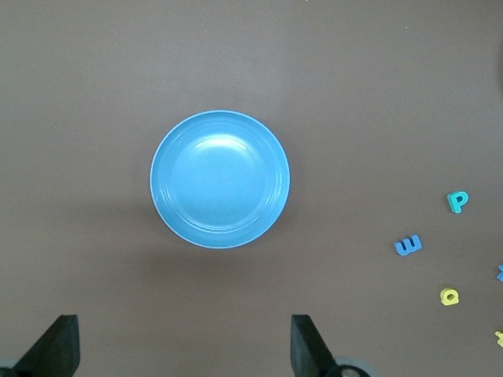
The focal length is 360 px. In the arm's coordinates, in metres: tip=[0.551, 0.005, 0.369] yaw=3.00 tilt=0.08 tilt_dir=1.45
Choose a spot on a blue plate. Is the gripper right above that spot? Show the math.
Blue plate: at (220, 172)
Where the gripper would land: (200, 185)
Gap right in the picture ≈ 0.030 m
Gap up in the picture ≈ 0.018 m
Picture right, in the arm's axes = (cos(yaw), sin(yaw)) = (cos(3.00), sin(3.00)) = (-0.990, 0.141)
Picture up, in the arm's axes = (-sin(yaw), cos(yaw)) = (-0.141, -0.990)
Move = gap right · picture right + gap up · picture up = 0.030 · (-0.990, 0.141) + 0.018 · (-0.141, -0.990) = (-0.032, -0.014) m
New position = tip + move = (0.551, 0.005) + (-0.032, -0.014) = (0.519, -0.009) m
Length of the move = √((-0.032)² + (-0.014)²) = 0.035 m
Lined up (within 0.02 m)? 0.035 ≥ 0.02, so no
